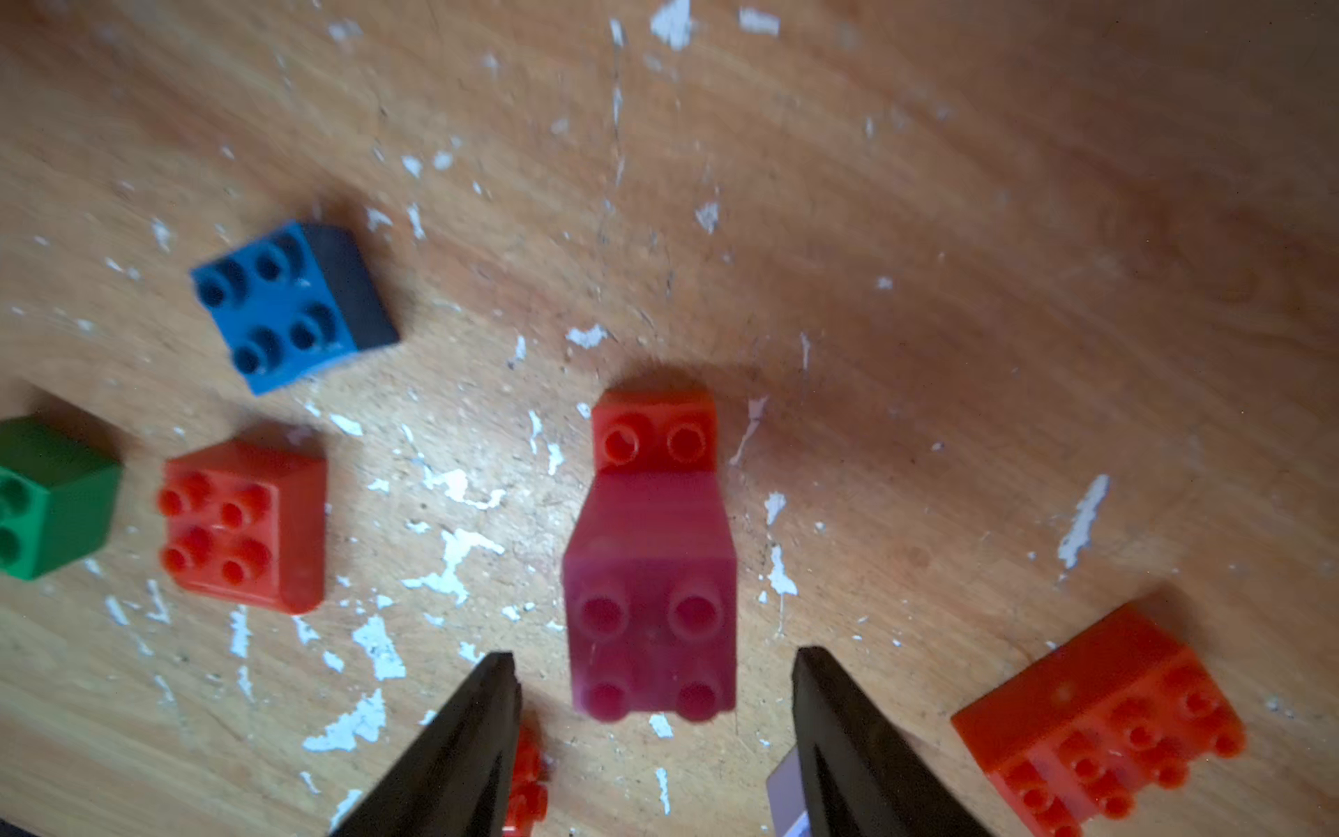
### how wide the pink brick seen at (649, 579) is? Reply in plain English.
It measures about 3.0 centimetres.

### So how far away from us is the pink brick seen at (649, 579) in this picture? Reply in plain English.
Estimated at 8.2 centimetres.

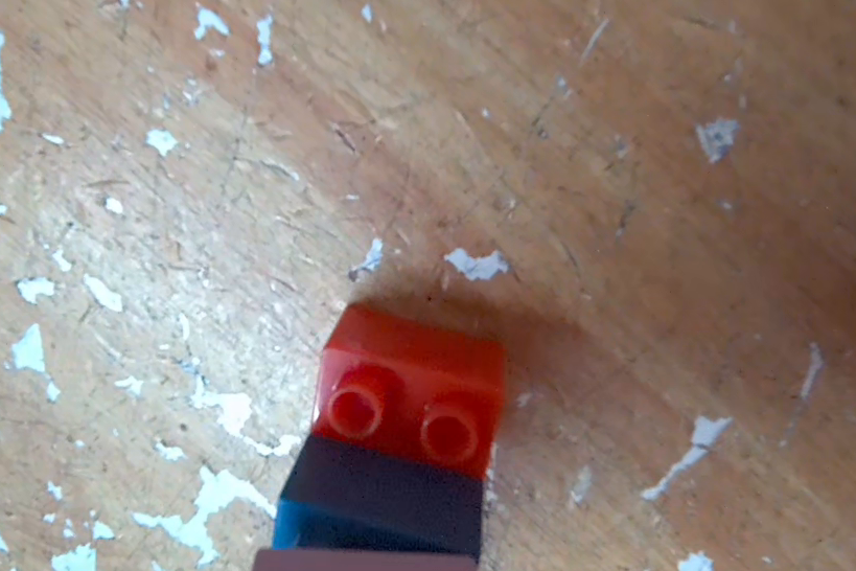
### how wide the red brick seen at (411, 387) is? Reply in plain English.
It measures about 3.2 centimetres.

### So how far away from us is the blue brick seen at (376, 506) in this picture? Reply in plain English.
Estimated at 11.2 centimetres.

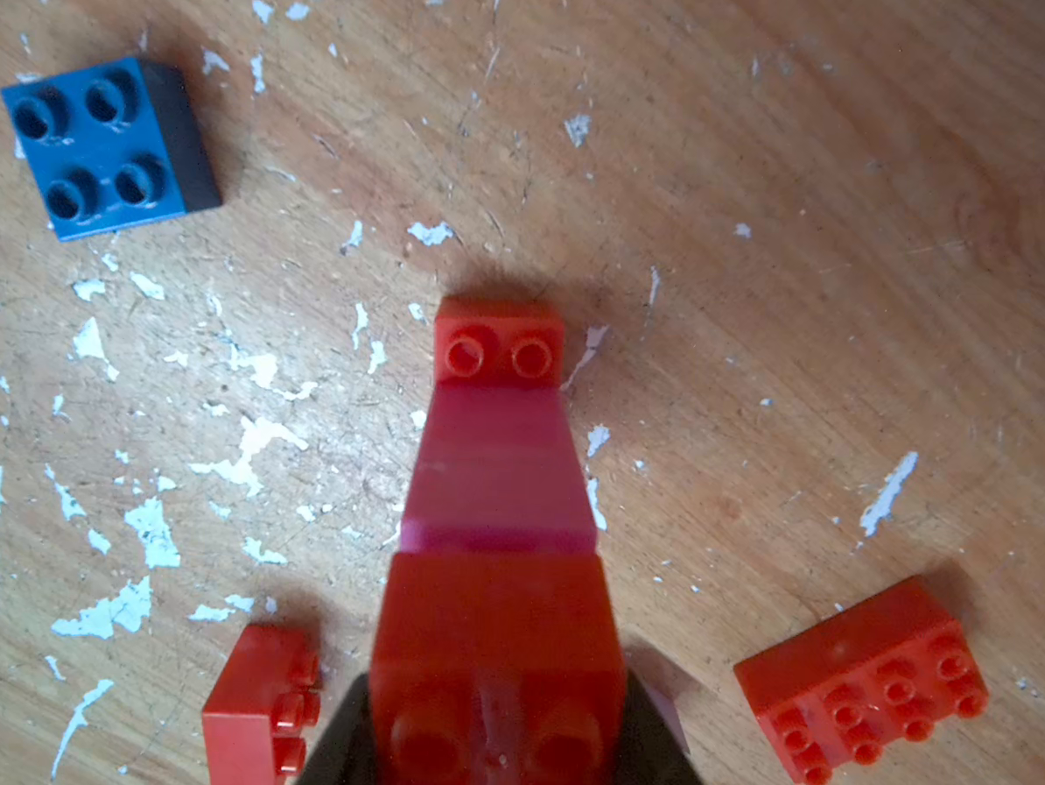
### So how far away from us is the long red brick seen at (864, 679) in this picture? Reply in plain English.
Estimated at 17.5 centimetres.

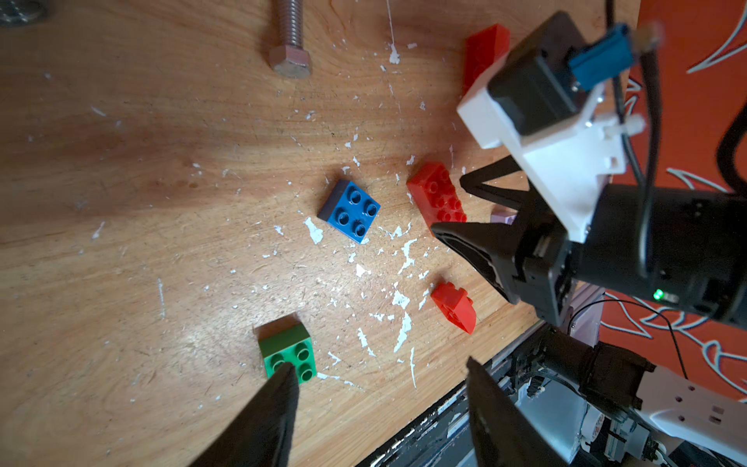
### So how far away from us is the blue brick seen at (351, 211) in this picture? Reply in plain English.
Estimated at 18.3 centimetres.

